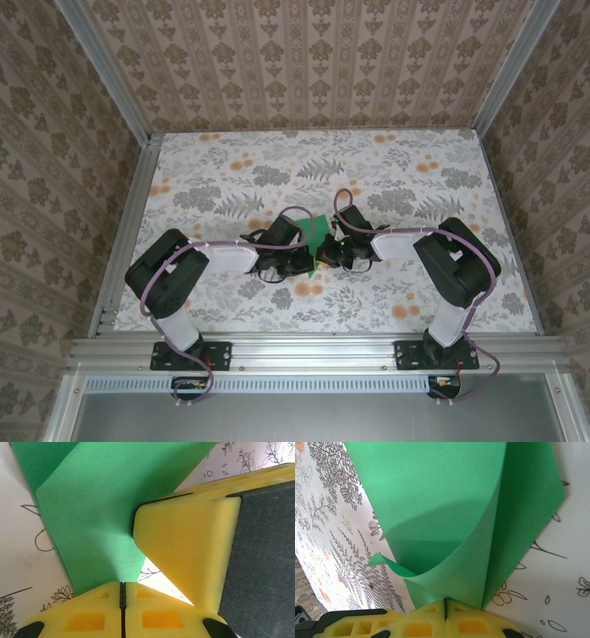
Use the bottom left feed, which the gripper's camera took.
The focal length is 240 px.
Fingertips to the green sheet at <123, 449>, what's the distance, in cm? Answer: 6 cm
